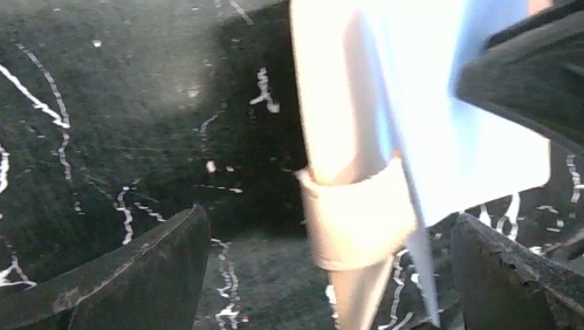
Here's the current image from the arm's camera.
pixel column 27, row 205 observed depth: 0.160 m
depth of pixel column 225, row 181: 0.180 m
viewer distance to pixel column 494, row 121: 0.199 m
